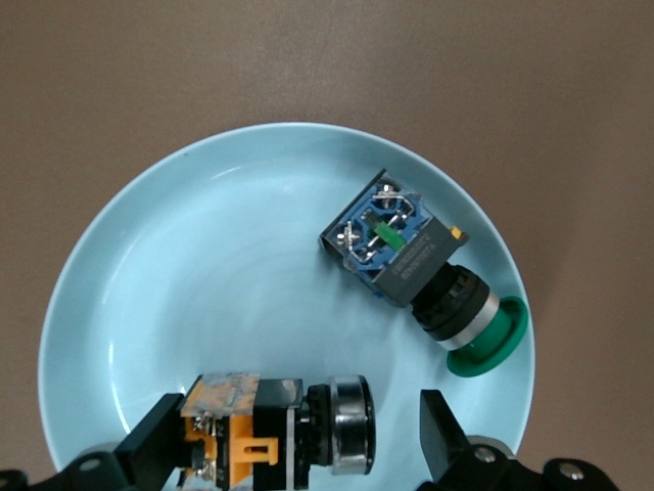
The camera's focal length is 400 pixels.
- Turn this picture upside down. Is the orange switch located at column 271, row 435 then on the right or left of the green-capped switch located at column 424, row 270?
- Right.
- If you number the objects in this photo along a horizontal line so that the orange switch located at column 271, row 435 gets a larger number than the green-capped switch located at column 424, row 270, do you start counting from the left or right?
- Right.
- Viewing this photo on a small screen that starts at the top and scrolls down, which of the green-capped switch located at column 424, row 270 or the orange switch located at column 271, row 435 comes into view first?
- The green-capped switch.
